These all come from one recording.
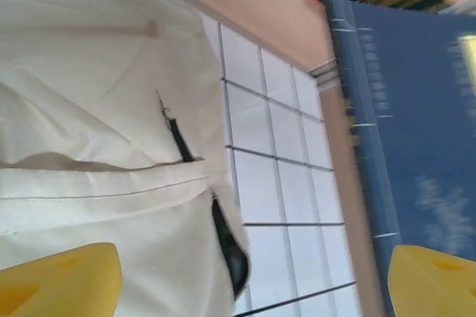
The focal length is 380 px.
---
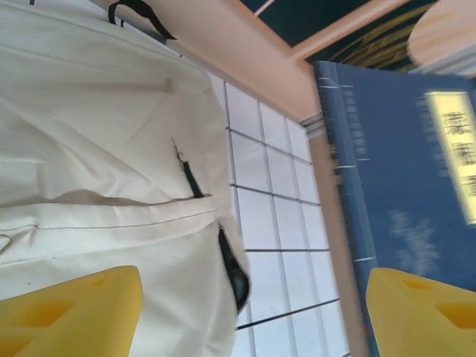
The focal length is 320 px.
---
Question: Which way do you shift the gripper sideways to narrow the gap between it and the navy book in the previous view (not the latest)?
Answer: right

